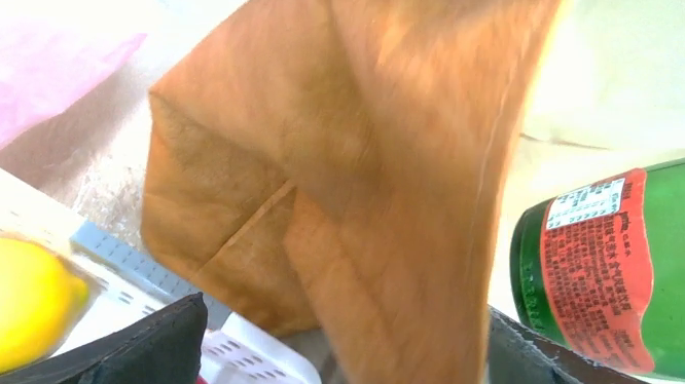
Query: If this photo were rotated 180 degrees, which side would the pink bag at x=10, y=60 be on, left or right? Answer in JSON.
Result: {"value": "right"}
Query: If the gripper is at the image centre, which way, left or right, must it move in the image to get away from the green bottle at x=650, y=255? Answer in JSON.
Result: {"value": "left"}
